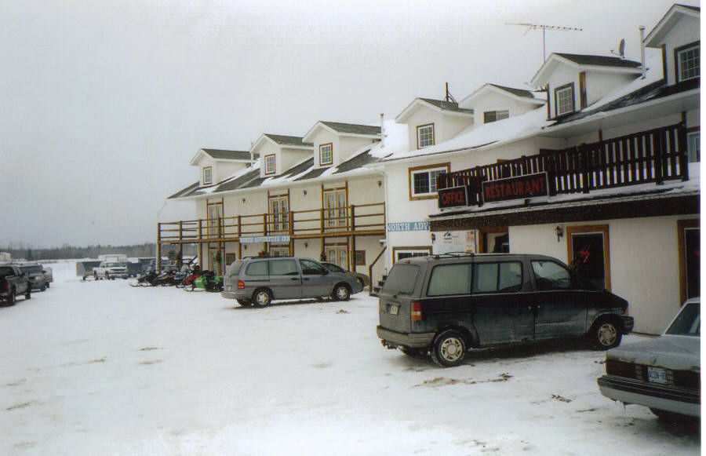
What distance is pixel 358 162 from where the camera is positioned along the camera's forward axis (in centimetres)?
2891

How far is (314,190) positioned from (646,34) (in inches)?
772

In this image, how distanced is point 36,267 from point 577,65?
31.8 meters

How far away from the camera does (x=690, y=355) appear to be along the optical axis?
5.54 metres

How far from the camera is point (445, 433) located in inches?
249

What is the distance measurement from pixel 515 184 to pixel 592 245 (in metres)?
2.92

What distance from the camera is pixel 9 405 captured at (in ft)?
26.4

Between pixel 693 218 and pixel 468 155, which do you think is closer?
pixel 693 218

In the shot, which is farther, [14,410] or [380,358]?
[380,358]

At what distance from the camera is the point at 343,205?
29.7 meters

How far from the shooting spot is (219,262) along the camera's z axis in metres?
36.5

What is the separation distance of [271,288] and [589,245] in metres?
10.7

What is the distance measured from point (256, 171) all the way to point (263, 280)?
1930 centimetres

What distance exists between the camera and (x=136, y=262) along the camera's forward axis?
53031 millimetres

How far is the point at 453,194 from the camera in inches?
730

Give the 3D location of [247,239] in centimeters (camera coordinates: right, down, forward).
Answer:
(-598, 67, 3328)

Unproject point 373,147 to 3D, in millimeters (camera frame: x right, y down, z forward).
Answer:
(1044, -4218, 30672)

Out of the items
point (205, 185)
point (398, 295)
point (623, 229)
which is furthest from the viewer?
point (205, 185)

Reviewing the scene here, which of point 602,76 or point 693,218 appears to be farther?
point 602,76

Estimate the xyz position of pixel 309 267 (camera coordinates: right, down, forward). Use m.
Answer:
(-1.56, 1.41, 21.05)

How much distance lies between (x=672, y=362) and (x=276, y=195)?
2969 centimetres

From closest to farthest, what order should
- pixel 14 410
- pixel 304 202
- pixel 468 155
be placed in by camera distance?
pixel 14 410 → pixel 468 155 → pixel 304 202

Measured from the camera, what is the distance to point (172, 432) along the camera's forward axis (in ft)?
21.9
